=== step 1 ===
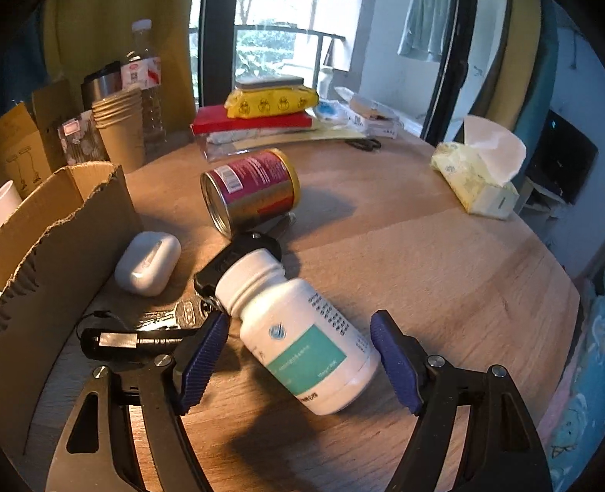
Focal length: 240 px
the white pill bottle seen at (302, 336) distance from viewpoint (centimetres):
8.7
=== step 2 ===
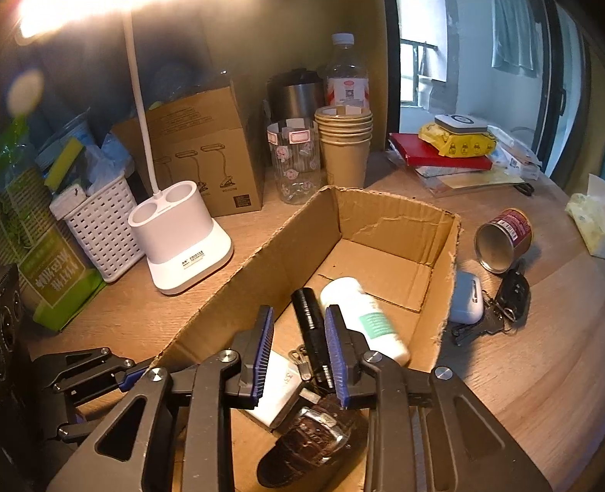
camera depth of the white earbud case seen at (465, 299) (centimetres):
16.5
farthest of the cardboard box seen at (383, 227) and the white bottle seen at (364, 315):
cardboard box
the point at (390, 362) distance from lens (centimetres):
7.4
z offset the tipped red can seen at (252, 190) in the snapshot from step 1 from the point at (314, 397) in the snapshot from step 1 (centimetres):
7.4
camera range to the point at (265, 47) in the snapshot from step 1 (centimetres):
160.1
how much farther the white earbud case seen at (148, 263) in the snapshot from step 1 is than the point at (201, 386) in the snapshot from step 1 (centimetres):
6.1
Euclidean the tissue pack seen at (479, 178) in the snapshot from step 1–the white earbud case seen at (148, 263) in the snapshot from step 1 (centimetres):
34.9
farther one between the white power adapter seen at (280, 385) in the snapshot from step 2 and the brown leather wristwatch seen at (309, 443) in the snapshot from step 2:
white power adapter
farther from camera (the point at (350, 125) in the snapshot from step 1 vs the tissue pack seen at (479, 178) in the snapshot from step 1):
point at (350, 125) in the snapshot from step 1
